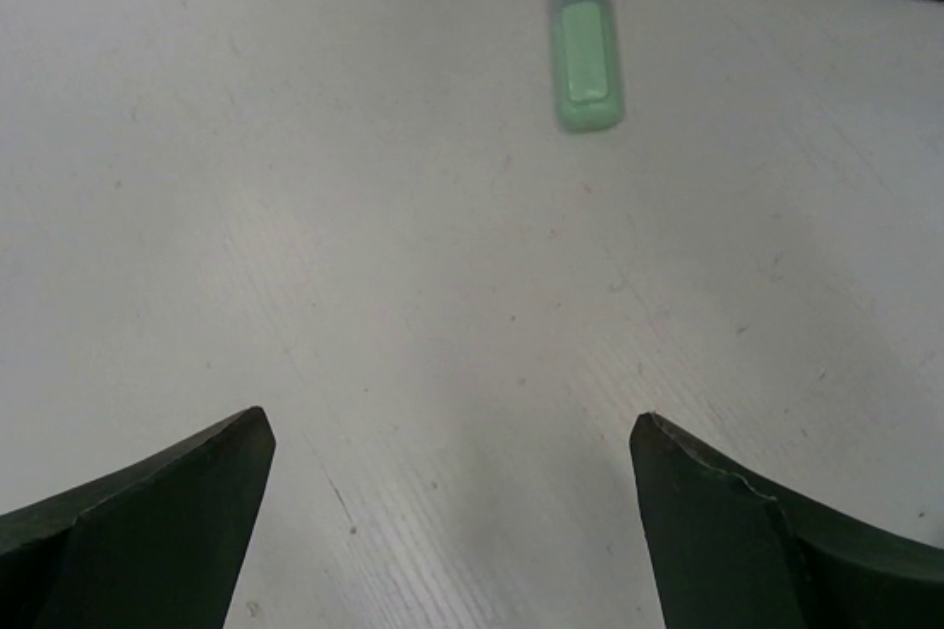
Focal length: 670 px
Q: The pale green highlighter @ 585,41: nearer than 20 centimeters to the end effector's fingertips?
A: yes
